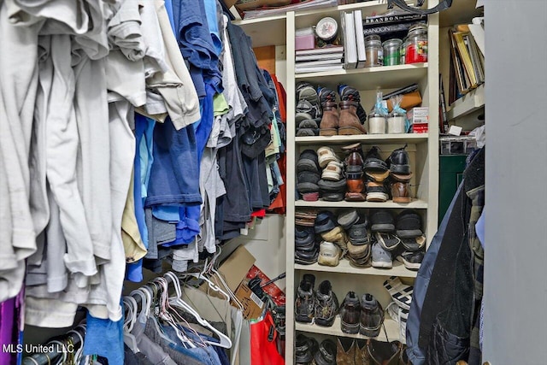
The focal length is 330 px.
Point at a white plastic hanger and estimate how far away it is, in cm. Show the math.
Position in the image: (196, 314)
Opposite edges: (165, 273), (226, 348)
Span in the image = √((226 − 165)² + (348 − 273)²) = 97 px
True span ≈ 30.2 cm
Distance from the camera = focal length × true span ÷ span in the image = 330 × 30.2 ÷ 97 = 102.7 cm
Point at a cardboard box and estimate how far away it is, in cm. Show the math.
Position in the image: (232, 270)
Opposite edges: (208, 293), (249, 253)
Span in the image = √((249 − 208)² + (293 − 253)²) = 57 px
True span ≈ 27.6 cm
Distance from the camera = focal length × true span ÷ span in the image = 330 × 27.6 ÷ 57 = 159.8 cm
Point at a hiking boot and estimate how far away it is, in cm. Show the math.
Position in the image: (351, 103)
Opposite edges: (345, 85), (358, 133)
Span in the image = √((358 − 345)² + (133 − 85)²) = 50 px
True span ≈ 21.8 cm
Distance from the camera = focal length × true span ÷ span in the image = 330 × 21.8 ÷ 50 = 143.9 cm
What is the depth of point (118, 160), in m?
0.687
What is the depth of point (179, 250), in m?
0.912
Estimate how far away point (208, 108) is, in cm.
91.5
